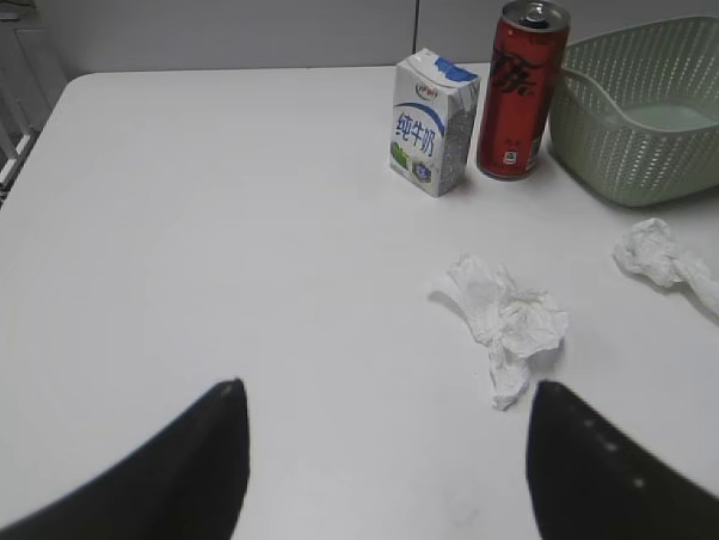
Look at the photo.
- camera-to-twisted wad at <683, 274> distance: 45.0 centimetres
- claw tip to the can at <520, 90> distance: 42.7 centimetres
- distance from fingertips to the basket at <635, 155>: 42.5 centimetres
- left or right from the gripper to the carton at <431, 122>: Right
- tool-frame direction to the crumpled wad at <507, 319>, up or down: Down
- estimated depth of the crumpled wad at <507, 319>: 41.9 centimetres
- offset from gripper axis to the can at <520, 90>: 11.4 centimetres to the right and 4.1 centimetres up
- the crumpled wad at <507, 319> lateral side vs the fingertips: Right
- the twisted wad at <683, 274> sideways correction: 22.9 centimetres to the right
